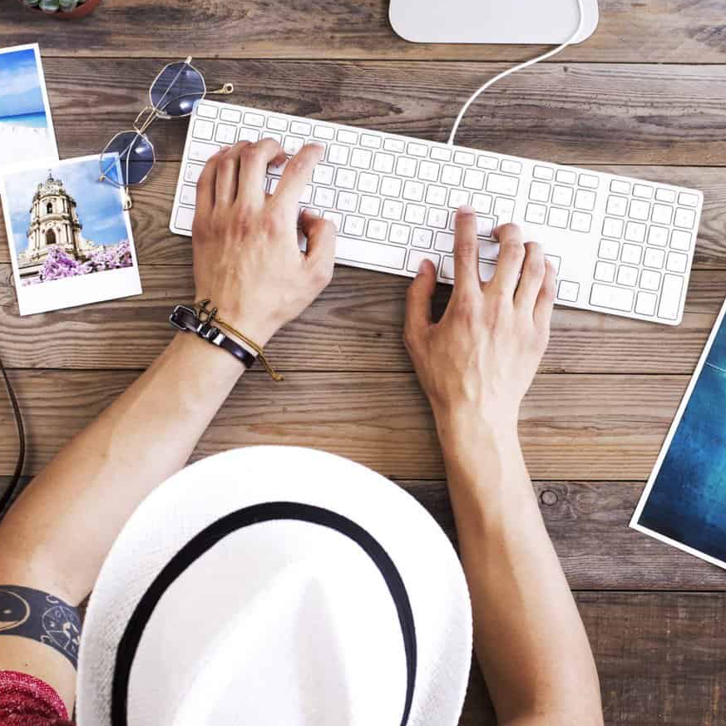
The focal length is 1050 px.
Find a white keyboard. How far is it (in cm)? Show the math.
Location: (437, 178)
Edges: (190, 146), (688, 259)
Size in pixels = √((688 − 190)² + (259 − 146)²) = 511 px
Actual size ≈ 42.8 cm
Distance from the camera = focal length × actual size ÷ size in pixels = 1050 × 42.8 ÷ 511 = 87.9 cm
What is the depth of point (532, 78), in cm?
92.2
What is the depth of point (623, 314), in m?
0.88
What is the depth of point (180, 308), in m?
0.87
